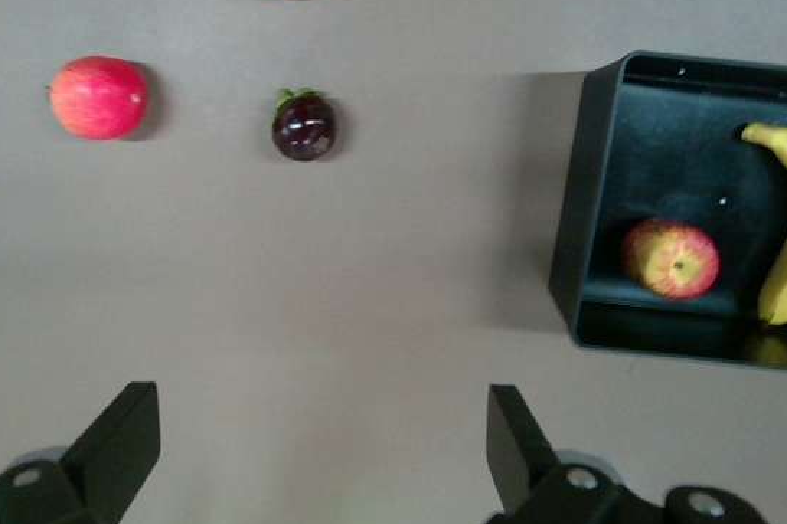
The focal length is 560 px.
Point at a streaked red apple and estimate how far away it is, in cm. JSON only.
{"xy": [98, 97], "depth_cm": 47.4}
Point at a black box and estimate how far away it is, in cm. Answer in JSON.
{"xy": [659, 150], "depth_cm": 52.3}
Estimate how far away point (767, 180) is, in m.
0.524
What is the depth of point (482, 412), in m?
0.586
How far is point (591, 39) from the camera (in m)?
0.509
